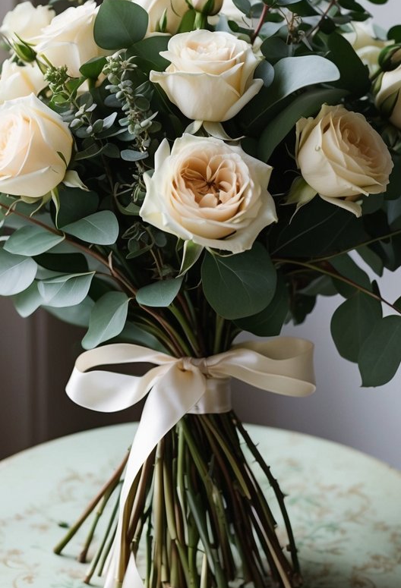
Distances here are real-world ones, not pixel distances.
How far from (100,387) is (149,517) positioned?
14cm

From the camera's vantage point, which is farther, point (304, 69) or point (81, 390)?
point (81, 390)

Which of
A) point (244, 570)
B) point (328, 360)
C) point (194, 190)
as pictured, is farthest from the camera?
point (328, 360)

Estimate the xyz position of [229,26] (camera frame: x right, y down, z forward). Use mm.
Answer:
(25, -231, 740)

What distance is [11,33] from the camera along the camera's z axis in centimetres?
79

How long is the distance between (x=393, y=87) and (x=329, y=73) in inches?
4.8

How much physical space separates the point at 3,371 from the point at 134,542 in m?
0.72

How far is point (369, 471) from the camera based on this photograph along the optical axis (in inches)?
44.1

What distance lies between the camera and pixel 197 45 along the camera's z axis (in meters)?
0.66

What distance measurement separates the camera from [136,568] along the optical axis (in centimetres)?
81

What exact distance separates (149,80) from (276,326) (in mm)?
242

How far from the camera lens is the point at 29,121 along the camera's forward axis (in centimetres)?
65

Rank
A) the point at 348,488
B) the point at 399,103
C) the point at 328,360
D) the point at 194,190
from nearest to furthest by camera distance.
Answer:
the point at 194,190, the point at 399,103, the point at 348,488, the point at 328,360

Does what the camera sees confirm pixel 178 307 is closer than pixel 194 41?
No

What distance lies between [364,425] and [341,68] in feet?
2.67

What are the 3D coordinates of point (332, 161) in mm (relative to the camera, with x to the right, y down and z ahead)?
(99, -99, 650)

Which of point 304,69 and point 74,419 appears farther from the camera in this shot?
point 74,419

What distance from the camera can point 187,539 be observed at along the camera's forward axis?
2.83ft

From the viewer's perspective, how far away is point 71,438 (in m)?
1.21

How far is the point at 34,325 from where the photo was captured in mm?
1452

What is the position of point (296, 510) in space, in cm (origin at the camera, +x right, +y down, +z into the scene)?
(11, 26, 105)

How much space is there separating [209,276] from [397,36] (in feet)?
1.08

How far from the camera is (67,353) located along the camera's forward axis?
1.51m
